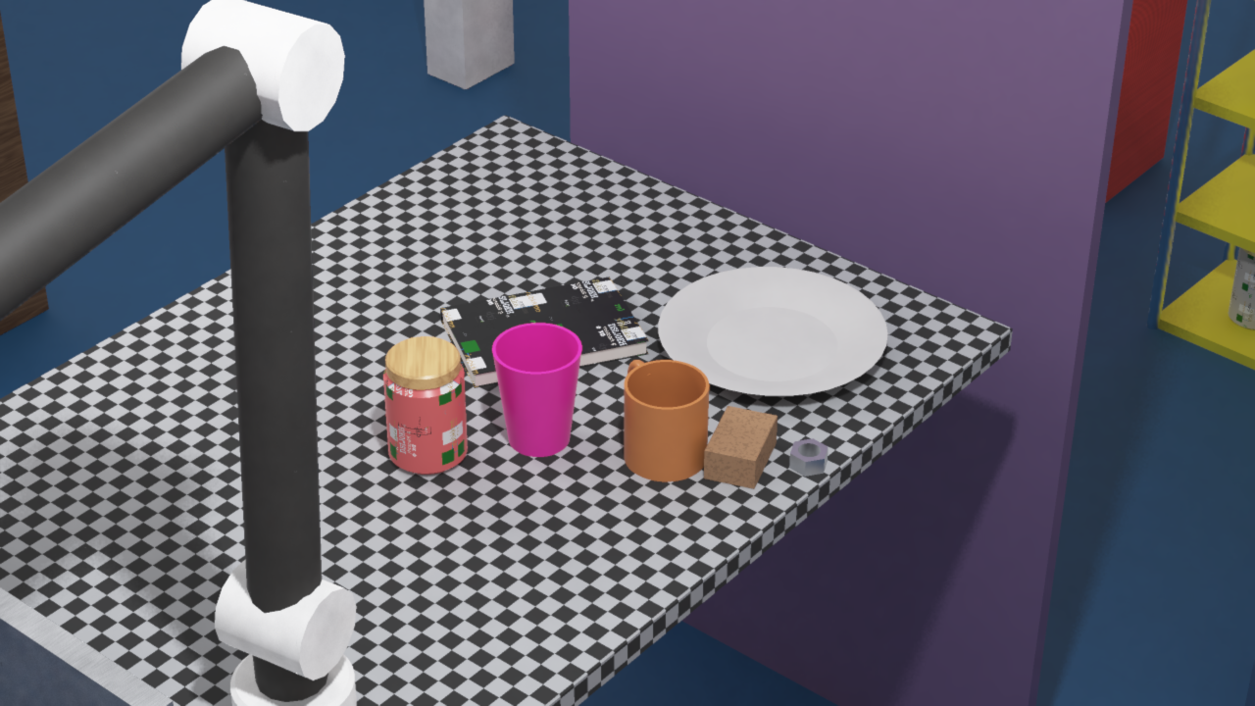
<question>Along the viewing direction, how far away is the point at [20, 623]?</question>
<answer>1.59 m</answer>
<question>How far apart, point to point, are the nut at pixel [808, 457] and the plate at pixel [774, 330]?</question>
<answer>0.23 m</answer>
<question>Pick the farther one: the point at [337, 226] or the box at pixel [740, 447].</question>
<answer>the point at [337, 226]</answer>
